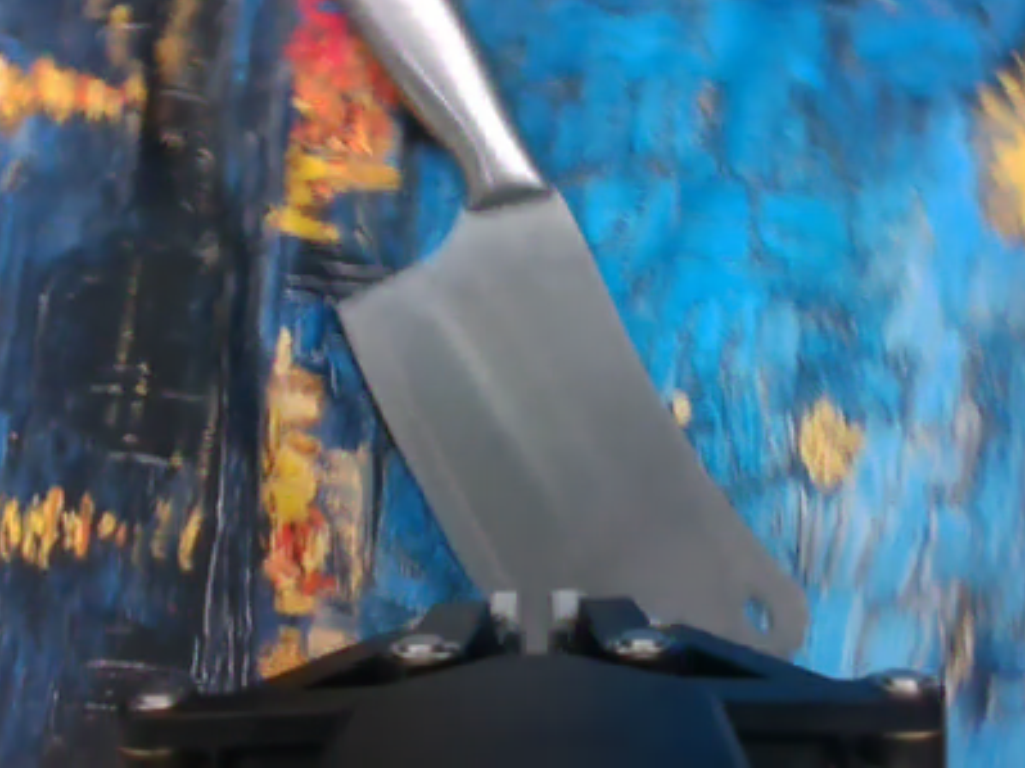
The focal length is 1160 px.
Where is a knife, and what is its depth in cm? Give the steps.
Location: (579, 502)
Endpoints: (362, 371), (585, 239)
Size in pixels = sqrt((585 - 362)**2 + (371 - 239)**2) = 259 px
Physical size ~ 8.3 cm
Depth = focal length * physical size / size in pixels = 1160 * 8.3 / 259 = 37.2 cm
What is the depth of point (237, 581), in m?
0.37
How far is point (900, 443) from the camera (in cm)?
36.4
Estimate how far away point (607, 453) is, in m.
0.37
